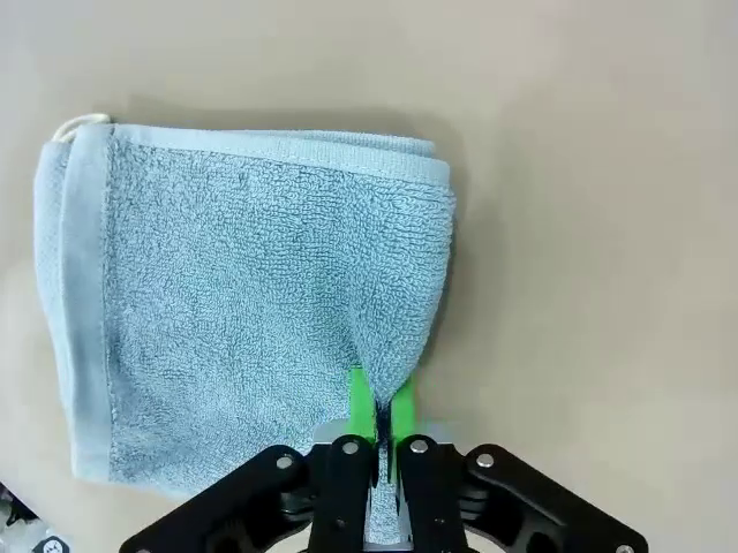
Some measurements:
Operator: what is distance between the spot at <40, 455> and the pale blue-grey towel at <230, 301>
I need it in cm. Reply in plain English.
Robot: About 33.6 centimetres apart.
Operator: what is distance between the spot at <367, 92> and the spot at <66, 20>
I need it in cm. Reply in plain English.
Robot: About 18.2 centimetres apart.
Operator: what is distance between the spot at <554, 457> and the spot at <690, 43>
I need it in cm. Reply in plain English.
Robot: About 17.4 centimetres apart.
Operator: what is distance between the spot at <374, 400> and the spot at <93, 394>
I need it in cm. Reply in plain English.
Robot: About 12.7 centimetres apart.
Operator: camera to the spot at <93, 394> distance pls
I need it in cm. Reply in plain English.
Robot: Around 15.3 centimetres.
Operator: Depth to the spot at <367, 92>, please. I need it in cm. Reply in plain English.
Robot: Around 13.2 centimetres.
